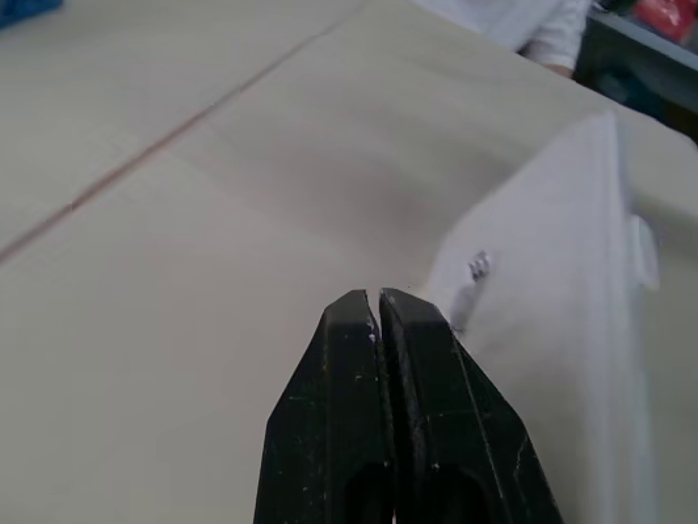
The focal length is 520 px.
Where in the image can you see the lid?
(560, 280)

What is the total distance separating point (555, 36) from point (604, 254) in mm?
816

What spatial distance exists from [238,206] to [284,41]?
0.187 meters

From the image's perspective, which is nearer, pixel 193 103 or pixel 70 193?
pixel 70 193

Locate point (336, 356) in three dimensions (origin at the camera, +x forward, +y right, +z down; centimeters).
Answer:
(7.2, -0.2, 1.3)

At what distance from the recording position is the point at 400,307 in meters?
0.083

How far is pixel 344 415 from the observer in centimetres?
6.3

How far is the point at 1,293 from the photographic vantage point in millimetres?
159

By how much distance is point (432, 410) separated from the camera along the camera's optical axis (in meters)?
0.064

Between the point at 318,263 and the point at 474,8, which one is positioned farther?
the point at 474,8

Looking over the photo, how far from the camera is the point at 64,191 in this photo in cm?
19.8

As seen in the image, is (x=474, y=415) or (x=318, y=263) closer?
(x=474, y=415)

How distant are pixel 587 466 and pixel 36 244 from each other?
17.8cm

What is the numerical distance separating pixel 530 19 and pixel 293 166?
686mm

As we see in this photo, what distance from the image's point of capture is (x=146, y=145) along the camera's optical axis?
0.771 ft

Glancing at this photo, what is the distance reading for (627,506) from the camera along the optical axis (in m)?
0.074

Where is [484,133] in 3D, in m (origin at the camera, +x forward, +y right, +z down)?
(0.386, 0.099, -0.094)

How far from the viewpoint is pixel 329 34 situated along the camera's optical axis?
0.407m
